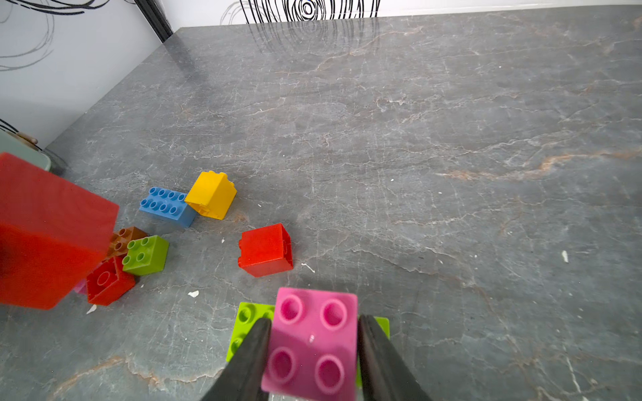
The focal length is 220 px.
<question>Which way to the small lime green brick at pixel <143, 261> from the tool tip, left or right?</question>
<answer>left</answer>
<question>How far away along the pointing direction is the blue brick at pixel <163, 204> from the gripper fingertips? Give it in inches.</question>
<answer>around 6.4 in</answer>
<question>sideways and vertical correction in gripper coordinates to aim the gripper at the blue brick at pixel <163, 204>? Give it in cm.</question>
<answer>left by 17.5 cm and down by 3.1 cm</answer>
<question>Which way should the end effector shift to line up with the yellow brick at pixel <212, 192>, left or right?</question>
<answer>left</answer>
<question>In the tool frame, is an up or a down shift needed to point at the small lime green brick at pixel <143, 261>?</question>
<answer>down</answer>
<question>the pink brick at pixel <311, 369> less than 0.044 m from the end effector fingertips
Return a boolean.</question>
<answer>true</answer>
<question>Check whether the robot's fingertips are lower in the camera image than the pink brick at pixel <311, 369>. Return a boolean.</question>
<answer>false</answer>
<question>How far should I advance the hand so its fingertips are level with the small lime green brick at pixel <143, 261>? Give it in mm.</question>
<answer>around 113 mm</answer>
